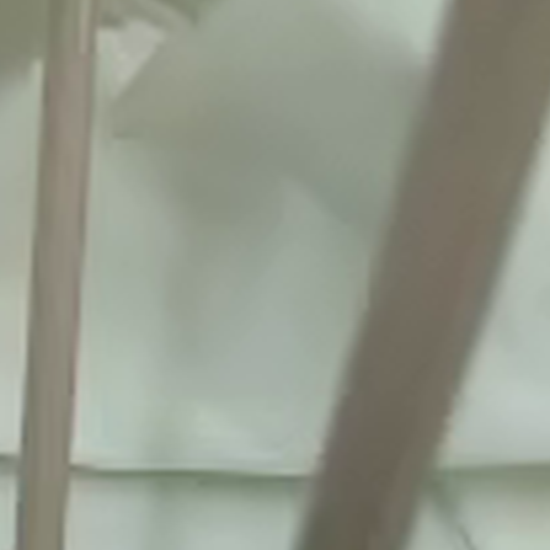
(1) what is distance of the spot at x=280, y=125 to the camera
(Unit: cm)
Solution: 31 cm
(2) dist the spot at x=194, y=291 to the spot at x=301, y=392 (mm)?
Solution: 35 mm
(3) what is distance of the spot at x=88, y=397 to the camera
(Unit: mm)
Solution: 281 mm
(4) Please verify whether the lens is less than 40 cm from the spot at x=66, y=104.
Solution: Yes
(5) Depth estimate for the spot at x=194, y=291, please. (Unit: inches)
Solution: 12 in
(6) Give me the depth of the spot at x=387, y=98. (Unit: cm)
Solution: 33 cm
